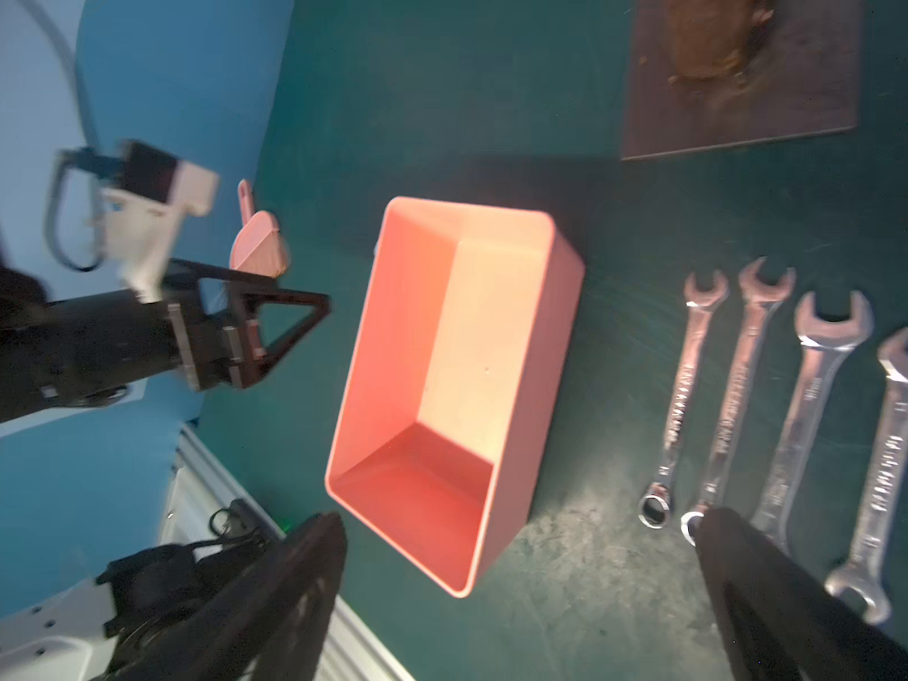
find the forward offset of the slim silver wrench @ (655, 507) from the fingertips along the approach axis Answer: 12.5 centimeters
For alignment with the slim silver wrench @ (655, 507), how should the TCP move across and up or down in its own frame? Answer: 9.5 centimeters right, 13.0 centimeters down
